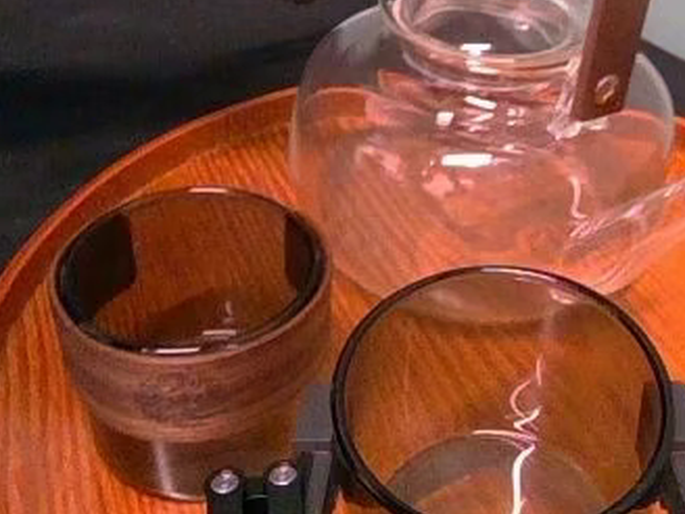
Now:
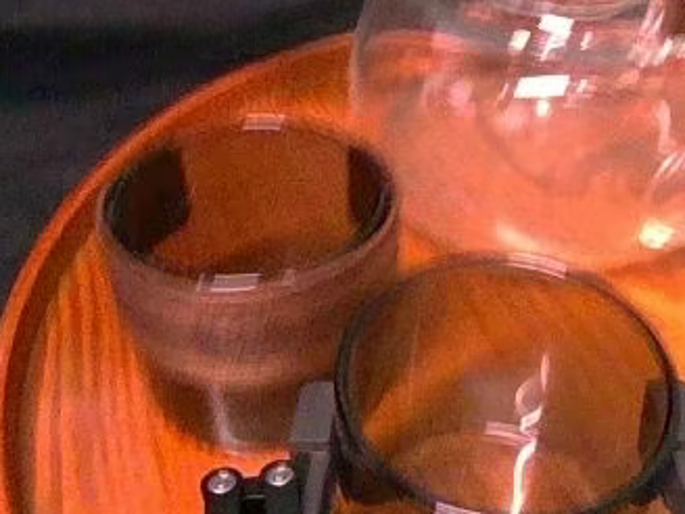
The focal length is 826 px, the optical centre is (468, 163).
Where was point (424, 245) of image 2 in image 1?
[359, 302]
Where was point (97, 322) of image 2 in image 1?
[45, 374]
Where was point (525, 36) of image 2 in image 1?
[451, 113]
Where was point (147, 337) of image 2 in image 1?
[93, 394]
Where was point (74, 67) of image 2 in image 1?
[22, 116]
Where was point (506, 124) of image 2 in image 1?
[436, 188]
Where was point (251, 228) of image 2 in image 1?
[195, 285]
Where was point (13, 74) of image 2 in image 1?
out of view
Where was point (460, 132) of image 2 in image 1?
[391, 197]
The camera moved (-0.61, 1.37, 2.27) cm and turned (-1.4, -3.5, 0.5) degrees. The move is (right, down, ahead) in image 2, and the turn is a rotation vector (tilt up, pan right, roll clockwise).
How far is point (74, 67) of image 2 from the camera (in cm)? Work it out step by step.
Same point in image 1: (22, 116)
Lens distortion: small
Corrected for the turn = (22, 116) rotated by (1.4, 3.5, -0.5) degrees = (84, 101)
Parallax in y = 101 - 67 = 34 px
Pixels from centre = 101 - 163 = -62 px
Depth = (focal length * move down - pixels from centre * move ahead) / parallax = (826 * 1.37 - (-62) * 2.27) / 34 = (1131.62 - (-140.74)) / 34 = 1272.36 / 34 = 37.4 cm
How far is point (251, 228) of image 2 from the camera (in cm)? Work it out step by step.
Same point in image 1: (195, 285)
Lens distortion: small
Corrected for the turn = (195, 285) rotated by (1.4, 3.5, -0.5) degrees = (252, 265)
Parallax in y = 265 - 228 = 37 px
Pixels from centre = 265 - 163 = 102 px
Depth = (focal length * move down - pixels from centre * move ahead) / parallax = (826 * 1.37 - 102 * 2.27) / 37 = (1131.62 - 231.54) / 37 = 900.08 / 37 = 24.3 cm
